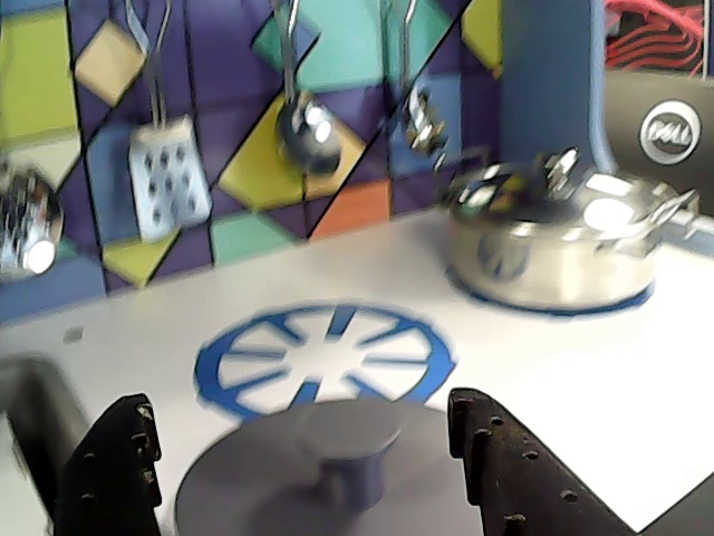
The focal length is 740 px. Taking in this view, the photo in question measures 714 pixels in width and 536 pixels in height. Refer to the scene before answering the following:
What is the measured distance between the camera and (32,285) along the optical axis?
34.5cm

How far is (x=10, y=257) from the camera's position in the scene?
31.9 centimetres

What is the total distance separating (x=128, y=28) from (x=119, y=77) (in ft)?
0.08

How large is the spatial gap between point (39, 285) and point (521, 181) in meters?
0.24

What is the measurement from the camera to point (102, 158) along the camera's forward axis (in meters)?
0.34

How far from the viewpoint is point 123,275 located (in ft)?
1.20

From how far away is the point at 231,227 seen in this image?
1.280 feet

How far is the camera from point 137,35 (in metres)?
0.34

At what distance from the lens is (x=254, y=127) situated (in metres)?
0.39

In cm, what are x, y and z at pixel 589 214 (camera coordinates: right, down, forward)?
(8.9, -2.1, 31.1)

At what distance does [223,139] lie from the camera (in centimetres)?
37.8

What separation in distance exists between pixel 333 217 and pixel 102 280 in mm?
133

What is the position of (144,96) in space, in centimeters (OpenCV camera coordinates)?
(-11.5, -8.1, 34.8)

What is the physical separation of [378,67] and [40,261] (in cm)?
21.2
